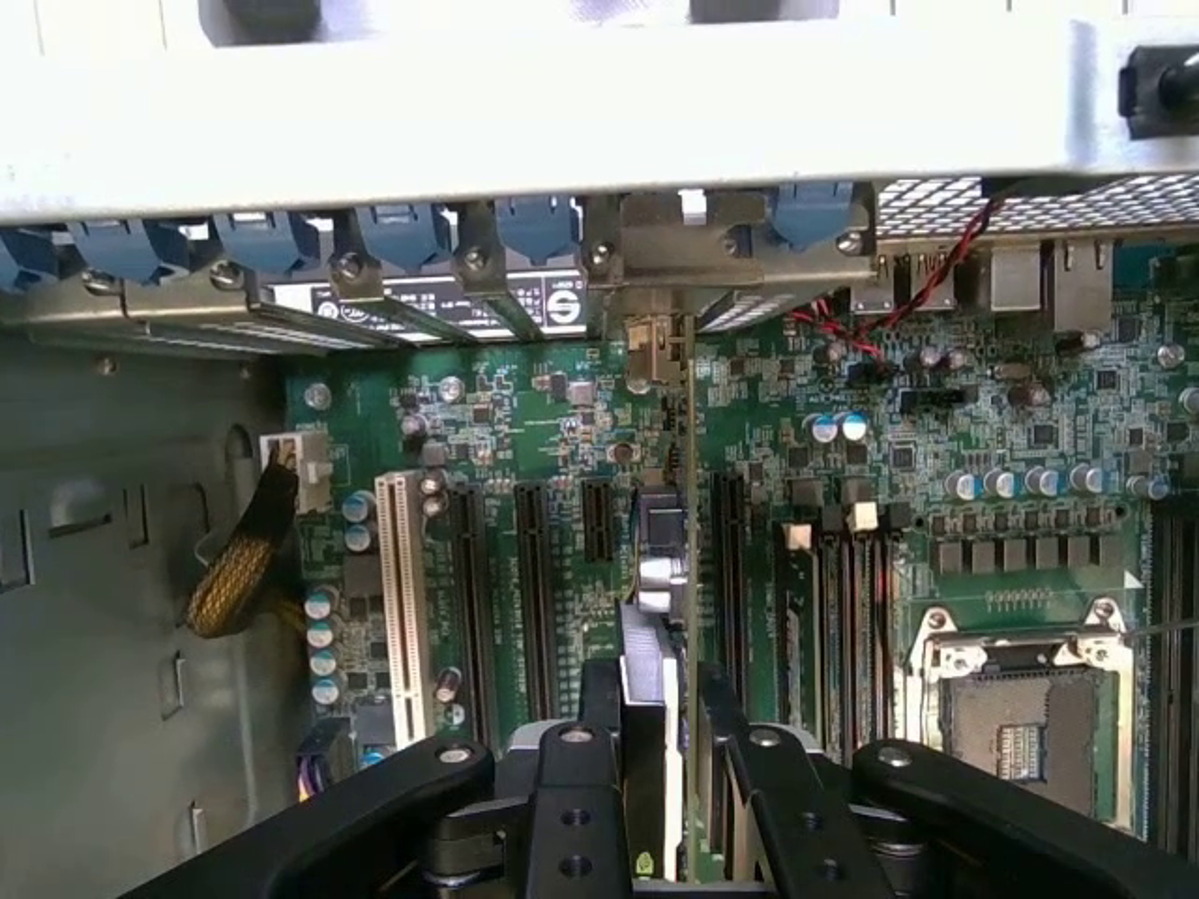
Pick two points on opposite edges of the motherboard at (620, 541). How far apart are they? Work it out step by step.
Actual size ≈ 27.9 cm
Endpoints: (302, 541), (1177, 541)
Size in pixels = 1177 - 302 = 875 px
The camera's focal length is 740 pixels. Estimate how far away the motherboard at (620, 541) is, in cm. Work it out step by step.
Depth = focal length × actual size / size in pixels = 740 × 27.9 / 875 = 23.6 cm
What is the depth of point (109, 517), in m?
0.16
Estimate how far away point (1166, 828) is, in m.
0.24
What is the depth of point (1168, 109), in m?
0.08
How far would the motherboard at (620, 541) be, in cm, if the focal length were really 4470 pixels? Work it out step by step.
Depth = focal length × actual size / size in pixels = 4470 × 27.9 / 875 = 142.5 cm
